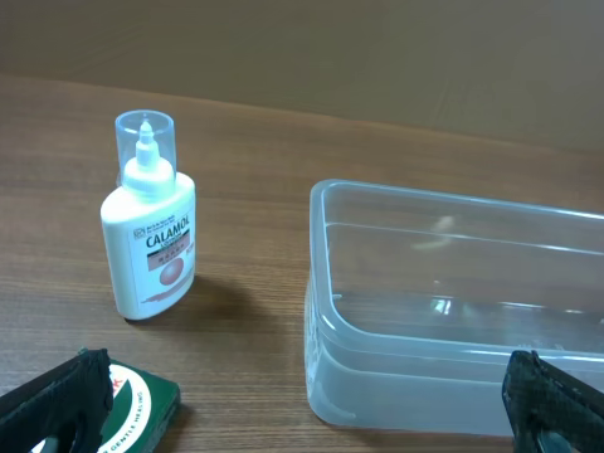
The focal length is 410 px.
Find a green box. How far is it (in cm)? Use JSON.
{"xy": [140, 409], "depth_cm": 20.9}
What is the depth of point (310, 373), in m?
0.238
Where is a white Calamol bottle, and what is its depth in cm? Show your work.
Pixel: (150, 233)
Opposite edges: (101, 215), (194, 215)
Size in pixels = 194 - 101 = 93 px
Actual size ≈ 5.4 cm
Distance = focal length * actual size / size in pixels = 410 * 5.4 / 93 = 23.8 cm
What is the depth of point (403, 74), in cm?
56.7
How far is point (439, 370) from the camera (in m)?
0.197
